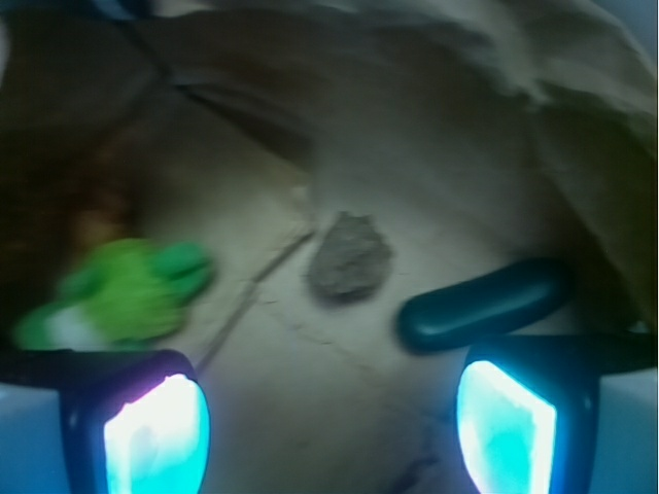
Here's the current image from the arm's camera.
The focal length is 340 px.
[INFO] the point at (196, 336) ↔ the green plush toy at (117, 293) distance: 1.5 inches
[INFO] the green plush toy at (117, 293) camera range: 4.8 inches
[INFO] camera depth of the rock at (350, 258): 5.1 inches
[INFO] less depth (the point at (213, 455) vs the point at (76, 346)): the point at (76, 346)
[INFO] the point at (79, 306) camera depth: 4.7 inches
